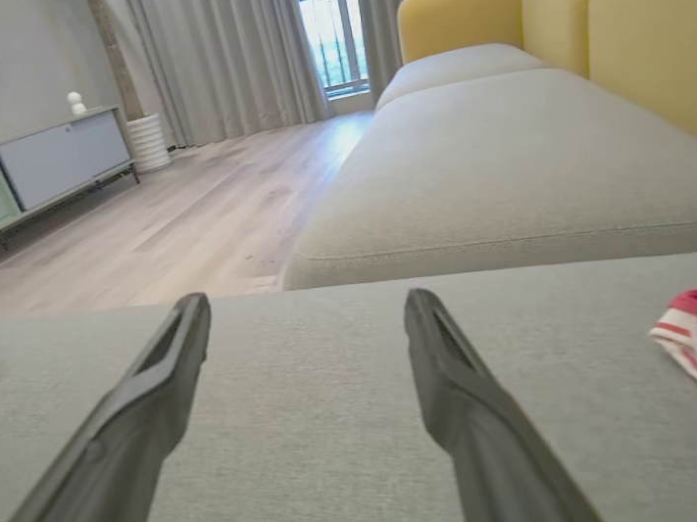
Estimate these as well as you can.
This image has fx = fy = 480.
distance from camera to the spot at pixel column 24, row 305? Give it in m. Roughly 1.542m.
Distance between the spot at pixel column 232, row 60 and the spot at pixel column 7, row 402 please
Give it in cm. Somewhere around 371.6cm.
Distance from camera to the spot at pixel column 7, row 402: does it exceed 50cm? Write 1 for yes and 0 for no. 0
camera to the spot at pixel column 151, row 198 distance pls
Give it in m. Approximately 2.538m.
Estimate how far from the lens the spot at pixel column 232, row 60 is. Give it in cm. Looks like 361.8cm.
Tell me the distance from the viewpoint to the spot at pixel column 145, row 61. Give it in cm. Estimated at 358.1cm.
